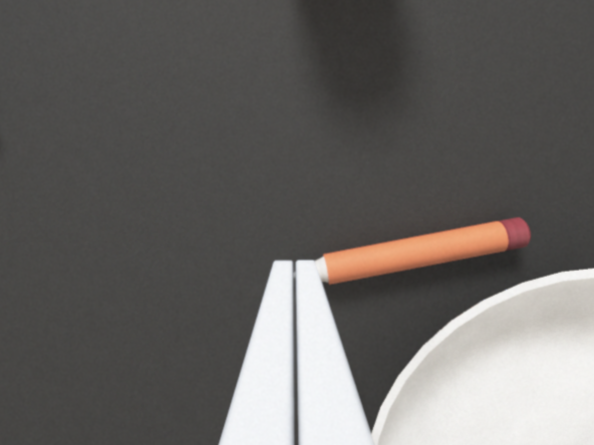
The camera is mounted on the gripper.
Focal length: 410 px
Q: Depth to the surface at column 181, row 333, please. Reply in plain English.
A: It's about 16 centimetres away.
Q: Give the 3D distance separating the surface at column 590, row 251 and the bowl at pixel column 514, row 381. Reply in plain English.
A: I get 6 centimetres.
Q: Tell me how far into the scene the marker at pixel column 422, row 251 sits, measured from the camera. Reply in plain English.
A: Roughly 14 centimetres from the viewpoint.
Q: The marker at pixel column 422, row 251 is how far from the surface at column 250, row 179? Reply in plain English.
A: The distance is about 7 centimetres.
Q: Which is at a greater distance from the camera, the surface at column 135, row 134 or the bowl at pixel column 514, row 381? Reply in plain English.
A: That's the bowl at pixel column 514, row 381.
